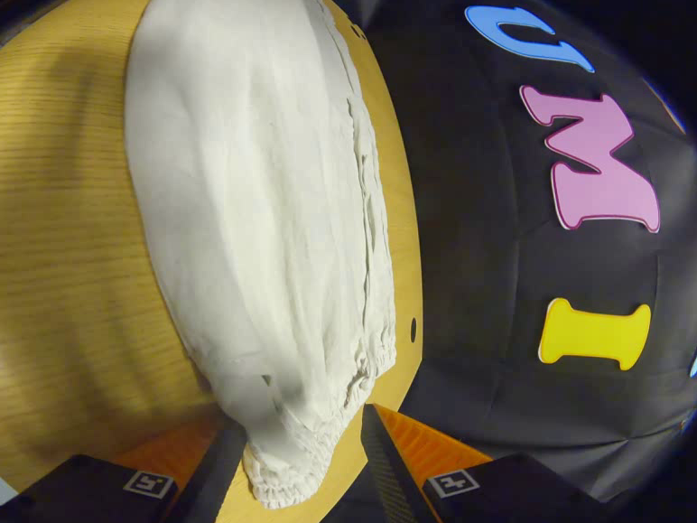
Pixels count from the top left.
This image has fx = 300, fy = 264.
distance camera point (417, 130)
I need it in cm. 65.0
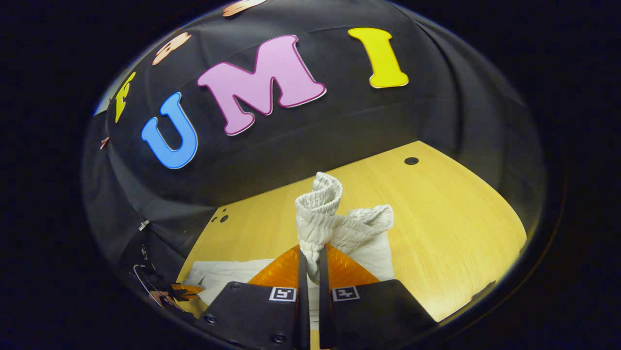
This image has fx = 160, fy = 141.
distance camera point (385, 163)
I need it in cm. 53.5
